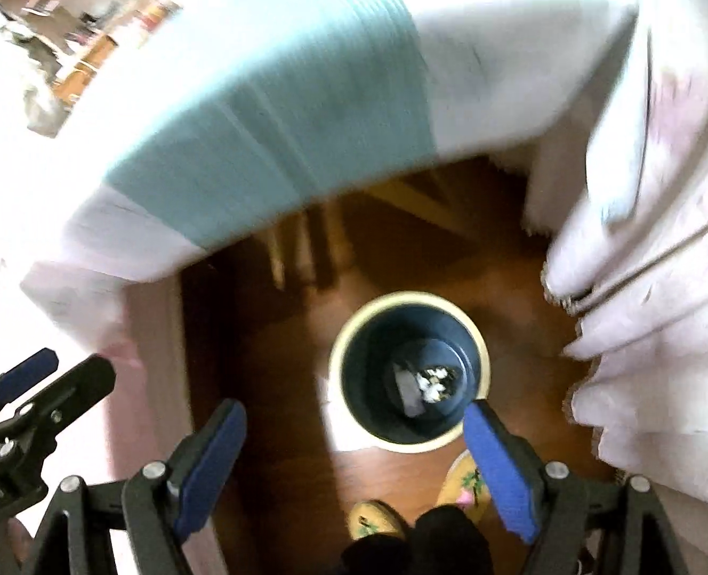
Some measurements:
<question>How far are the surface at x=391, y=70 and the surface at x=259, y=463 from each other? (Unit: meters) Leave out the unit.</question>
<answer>0.852</answer>
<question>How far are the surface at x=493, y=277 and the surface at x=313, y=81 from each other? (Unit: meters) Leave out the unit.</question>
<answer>0.634</answer>
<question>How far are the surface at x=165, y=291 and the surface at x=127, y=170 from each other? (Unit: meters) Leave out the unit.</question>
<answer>0.467</answer>
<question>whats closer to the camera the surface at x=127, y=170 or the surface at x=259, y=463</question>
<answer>surface at x=127, y=170</answer>
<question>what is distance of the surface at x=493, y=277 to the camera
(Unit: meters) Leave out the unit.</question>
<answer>0.694</answer>
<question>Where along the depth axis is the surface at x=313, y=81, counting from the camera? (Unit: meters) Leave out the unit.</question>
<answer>0.166</answer>
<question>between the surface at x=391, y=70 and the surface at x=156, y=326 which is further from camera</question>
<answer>surface at x=156, y=326</answer>
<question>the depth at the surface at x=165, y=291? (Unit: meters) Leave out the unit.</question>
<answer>0.585</answer>
